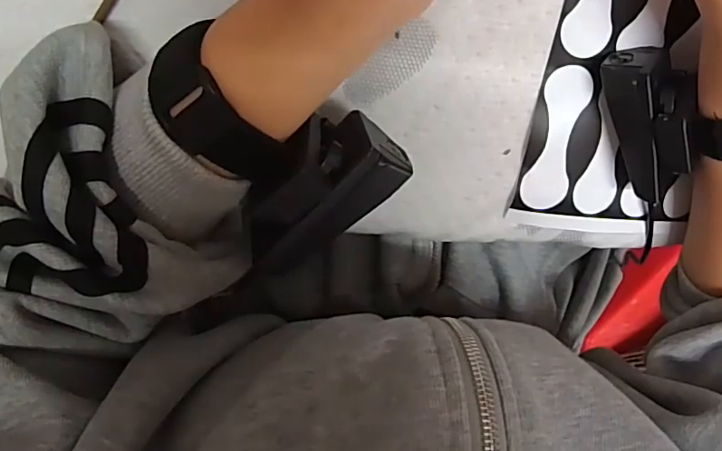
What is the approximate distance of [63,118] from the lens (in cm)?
18.1

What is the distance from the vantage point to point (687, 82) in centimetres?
21.1

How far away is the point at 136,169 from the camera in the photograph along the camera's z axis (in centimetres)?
19.0

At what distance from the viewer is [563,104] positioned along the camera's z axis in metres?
0.246

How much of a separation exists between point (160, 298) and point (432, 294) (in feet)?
0.585

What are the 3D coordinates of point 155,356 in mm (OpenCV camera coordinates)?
(-89, 58, 225)

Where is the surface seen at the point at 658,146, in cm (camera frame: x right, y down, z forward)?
(13.1, -3.2, 22.0)

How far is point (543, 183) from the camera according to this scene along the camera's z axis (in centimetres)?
26.3

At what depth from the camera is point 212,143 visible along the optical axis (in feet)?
0.615

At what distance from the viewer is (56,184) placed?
0.537ft

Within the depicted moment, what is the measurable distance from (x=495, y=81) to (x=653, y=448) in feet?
0.568

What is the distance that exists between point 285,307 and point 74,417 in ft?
0.548

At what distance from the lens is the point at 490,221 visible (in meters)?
0.282

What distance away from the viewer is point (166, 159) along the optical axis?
186 mm

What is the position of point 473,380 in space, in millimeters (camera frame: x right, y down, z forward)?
(38, 56, 190)
